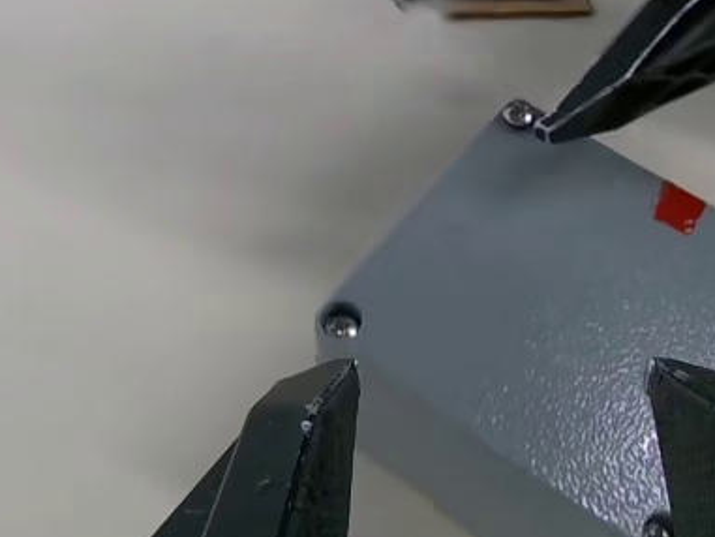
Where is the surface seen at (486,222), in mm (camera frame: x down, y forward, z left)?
(-9, 145, -26)

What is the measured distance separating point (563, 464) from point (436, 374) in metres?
0.027

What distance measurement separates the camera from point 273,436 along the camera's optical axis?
0.233 ft

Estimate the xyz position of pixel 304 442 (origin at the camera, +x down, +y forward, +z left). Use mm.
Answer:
(17, 70, 5)

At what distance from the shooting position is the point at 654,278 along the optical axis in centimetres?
13.8

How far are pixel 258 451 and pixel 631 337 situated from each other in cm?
8.6

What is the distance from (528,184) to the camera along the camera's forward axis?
0.490 ft

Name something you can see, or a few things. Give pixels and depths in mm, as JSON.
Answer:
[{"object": "lid", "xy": [584, 316], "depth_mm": 133}]

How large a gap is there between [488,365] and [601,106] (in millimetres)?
59

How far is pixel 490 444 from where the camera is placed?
4.73 inches

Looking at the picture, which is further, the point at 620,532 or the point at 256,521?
the point at 620,532

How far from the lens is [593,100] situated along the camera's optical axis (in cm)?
14.6

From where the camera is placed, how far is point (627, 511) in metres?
0.112

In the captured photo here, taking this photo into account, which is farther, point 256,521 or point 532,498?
point 532,498

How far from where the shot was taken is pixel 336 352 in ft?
0.398

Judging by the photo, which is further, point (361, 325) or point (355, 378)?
point (361, 325)

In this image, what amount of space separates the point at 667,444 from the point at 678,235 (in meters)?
0.068

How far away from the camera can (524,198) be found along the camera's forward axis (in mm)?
148
